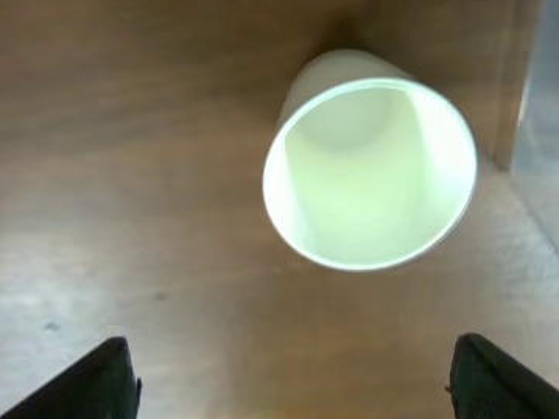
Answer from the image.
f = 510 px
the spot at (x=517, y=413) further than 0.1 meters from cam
Nope.
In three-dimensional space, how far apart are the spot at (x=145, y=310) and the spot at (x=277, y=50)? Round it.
18 centimeters.
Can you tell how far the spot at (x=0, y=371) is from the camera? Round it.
36 centimeters.
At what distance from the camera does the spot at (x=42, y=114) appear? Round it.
26 centimeters.
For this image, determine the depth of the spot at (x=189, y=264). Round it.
31 centimeters.
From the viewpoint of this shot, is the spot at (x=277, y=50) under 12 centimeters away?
Nope.
